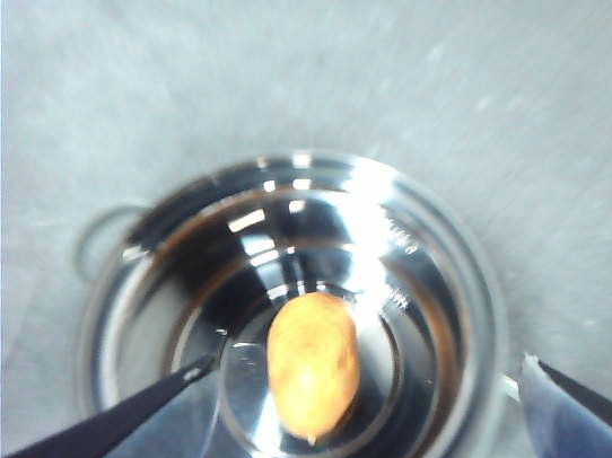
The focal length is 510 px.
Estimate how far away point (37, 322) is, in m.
0.431
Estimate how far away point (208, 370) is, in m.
0.138
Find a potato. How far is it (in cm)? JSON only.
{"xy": [312, 366], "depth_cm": 29.9}
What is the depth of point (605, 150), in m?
0.491
